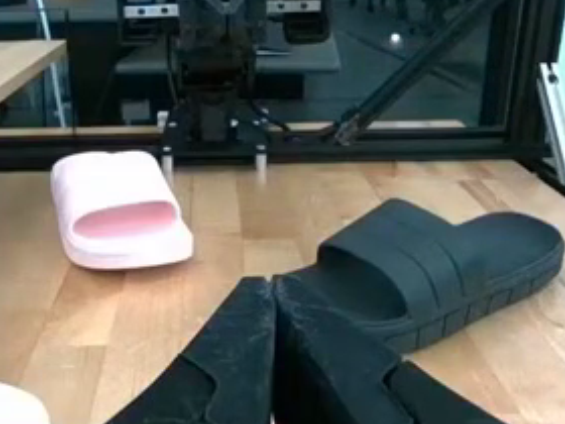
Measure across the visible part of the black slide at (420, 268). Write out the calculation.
True size ~ 10.0 cm
Edges: (387, 200), (453, 334)
Apparent size = sqrt((453 - 387)**2 + (334 - 200)**2) = 149 px
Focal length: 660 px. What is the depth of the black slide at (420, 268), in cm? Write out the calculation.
Distance = focal length * true size / apparent size = 660 * 10.0 / 149 = 44.3 cm
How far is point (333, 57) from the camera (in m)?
1.044
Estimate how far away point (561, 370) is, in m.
0.386
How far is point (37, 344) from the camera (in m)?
0.424
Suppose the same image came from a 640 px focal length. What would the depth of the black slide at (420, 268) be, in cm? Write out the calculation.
Distance = focal length * true size / apparent size = 640 * 10.0 / 149 = 43.0 cm
